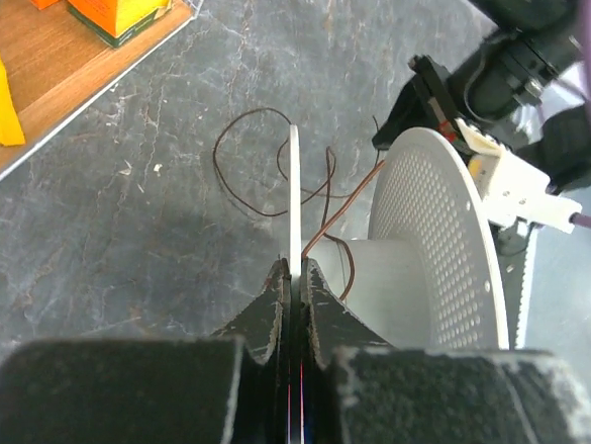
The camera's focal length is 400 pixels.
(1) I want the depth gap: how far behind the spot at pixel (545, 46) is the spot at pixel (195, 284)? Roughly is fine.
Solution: I'd say 0.07 m.
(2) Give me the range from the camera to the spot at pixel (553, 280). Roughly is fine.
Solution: Maybe 0.56 m.
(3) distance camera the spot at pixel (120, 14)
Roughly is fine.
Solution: Estimated at 0.29 m.
